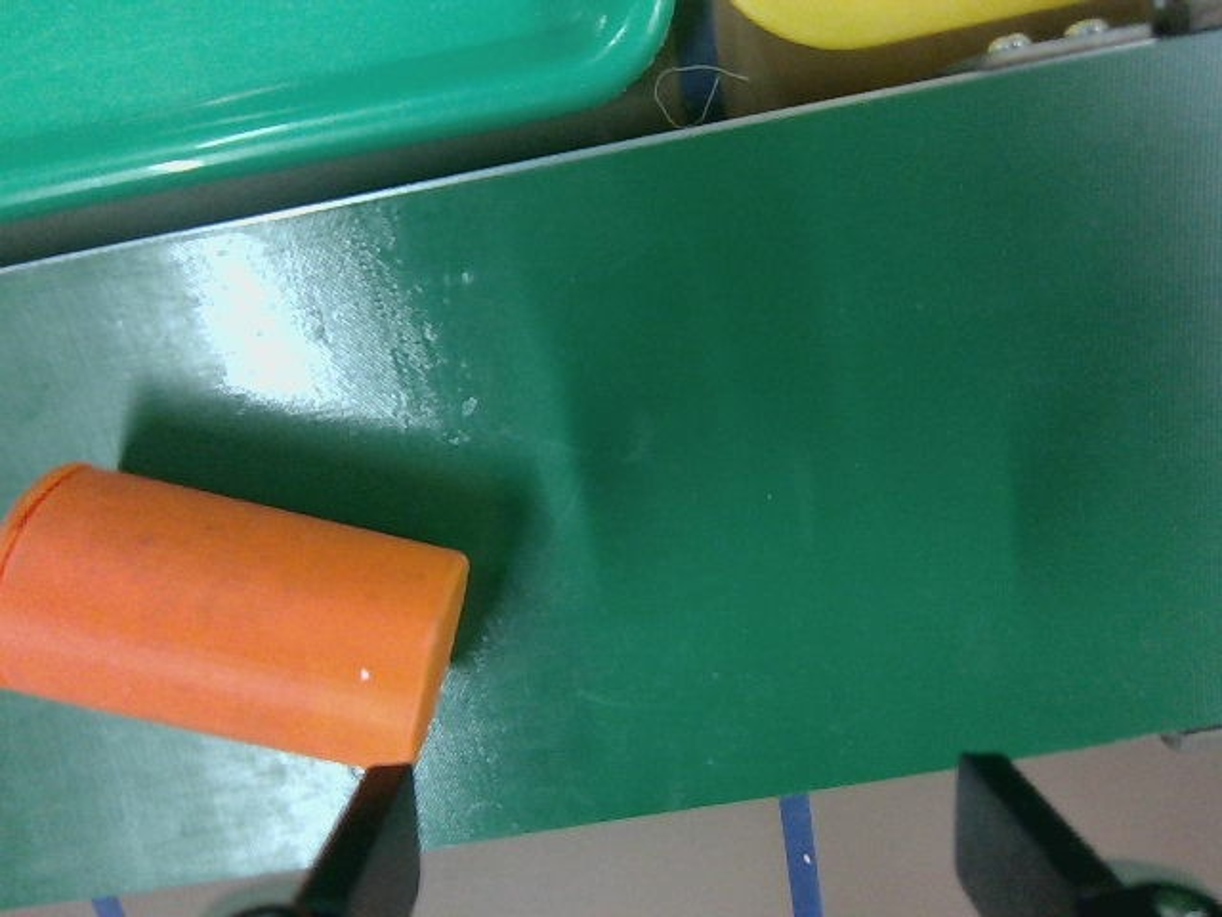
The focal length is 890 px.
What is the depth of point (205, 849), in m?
0.21
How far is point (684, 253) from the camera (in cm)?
17.0
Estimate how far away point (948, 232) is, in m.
0.17
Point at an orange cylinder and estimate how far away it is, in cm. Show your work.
Pixel: (163, 602)
Opposite edges: (194, 729), (244, 503)
Size in pixels = sqrt((244 - 194)^2 + (729 - 503)^2) = 231 px
Physical size ≈ 4.2 cm
Depth = focal length * physical size / size in pixels = 890 * 4.2 / 231 = 16.2 cm
